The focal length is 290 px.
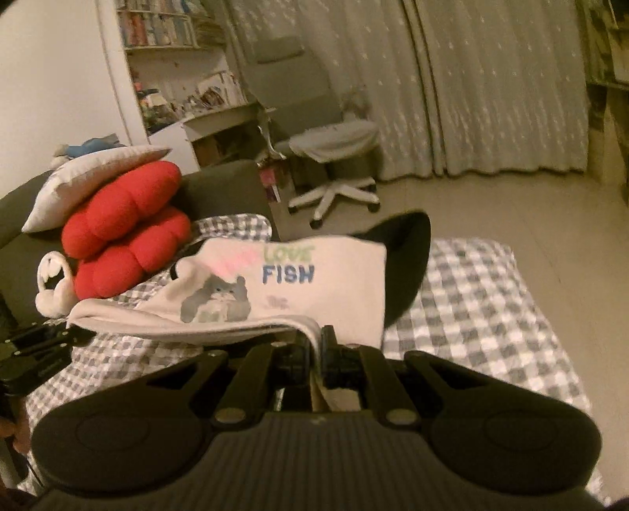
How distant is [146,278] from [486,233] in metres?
1.206

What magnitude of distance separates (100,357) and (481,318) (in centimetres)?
55.2

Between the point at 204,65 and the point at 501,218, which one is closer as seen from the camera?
the point at 501,218

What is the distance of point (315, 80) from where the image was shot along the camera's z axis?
56.73 inches

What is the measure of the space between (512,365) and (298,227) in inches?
53.23

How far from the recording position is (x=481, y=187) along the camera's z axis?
1447 millimetres

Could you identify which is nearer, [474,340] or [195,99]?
[474,340]

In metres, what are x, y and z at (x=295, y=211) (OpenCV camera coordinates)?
(-0.113, -0.287, 1.676)

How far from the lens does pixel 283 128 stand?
4.698ft

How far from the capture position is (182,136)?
106.8 cm

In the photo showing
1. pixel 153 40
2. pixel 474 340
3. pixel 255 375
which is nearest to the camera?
pixel 255 375

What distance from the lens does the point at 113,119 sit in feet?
3.331

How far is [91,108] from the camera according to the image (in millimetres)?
898

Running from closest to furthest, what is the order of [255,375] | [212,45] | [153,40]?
1. [255,375]
2. [153,40]
3. [212,45]

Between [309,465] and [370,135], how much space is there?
139.8 cm

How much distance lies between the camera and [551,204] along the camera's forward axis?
1.124m

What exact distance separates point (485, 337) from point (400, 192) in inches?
57.92

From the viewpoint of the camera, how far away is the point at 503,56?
1.097 m

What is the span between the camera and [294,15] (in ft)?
4.333

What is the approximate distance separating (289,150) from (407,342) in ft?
4.156

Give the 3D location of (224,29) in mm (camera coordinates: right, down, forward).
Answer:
(-618, -1579, 1452)

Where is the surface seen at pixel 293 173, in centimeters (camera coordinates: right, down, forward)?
(-14.5, -58.9, 191.1)

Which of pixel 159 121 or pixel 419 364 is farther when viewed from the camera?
pixel 159 121
